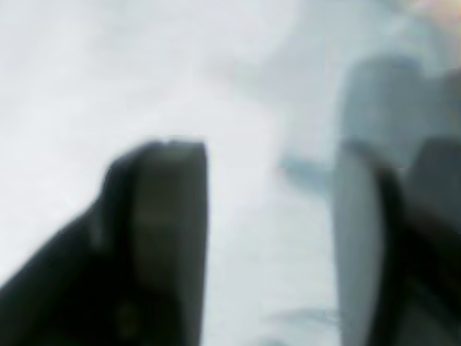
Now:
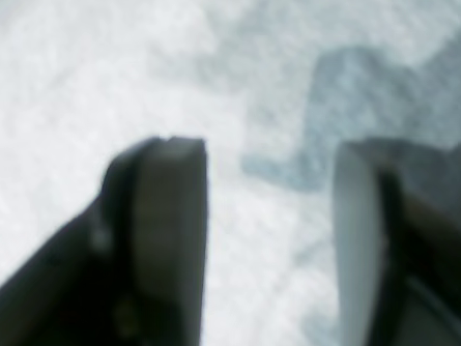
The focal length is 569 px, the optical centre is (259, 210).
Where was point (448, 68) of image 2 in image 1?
[299, 31]
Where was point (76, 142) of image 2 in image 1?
[35, 144]
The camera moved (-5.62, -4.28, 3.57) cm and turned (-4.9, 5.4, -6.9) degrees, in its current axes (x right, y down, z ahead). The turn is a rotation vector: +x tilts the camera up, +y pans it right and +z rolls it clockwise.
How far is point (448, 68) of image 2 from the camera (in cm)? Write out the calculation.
In image 1: (299, 31)
Lens distortion: small
Corrected for the turn = (299, 31) rotated by (4.9, -5.4, 6.9) degrees = (271, -20)
Parallax in x = 271 - 448 = -177 px
Pixels from centre = 271 - 259 = 12 px
Depth = (focal length * move right - pixels from centre * move ahead) / parallax = (569 * (-5.62) - 12 * 3.57) / (-177) = (-3197.78 - 42.84) / (-177) = -3240.62 / (-177) = 18.3 cm
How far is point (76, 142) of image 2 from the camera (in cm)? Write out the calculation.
In image 1: (35, 144)
Lens distortion: small
Corrected for the turn = (35, 144) rotated by (4.9, -5.4, 6.9) degrees = (-20, 59)
Parallax in x = -20 - 76 = -96 px
Pixels from centre = -20 - 259 = -279 px
Depth = (focal length * move right - pixels from centre * move ahead) / parallax = (569 * (-5.62) - (-279) * 3.57) / (-96) = (-3197.78 - (-996.03)) / (-96) = -2201.75 / (-96) = 22.9 cm
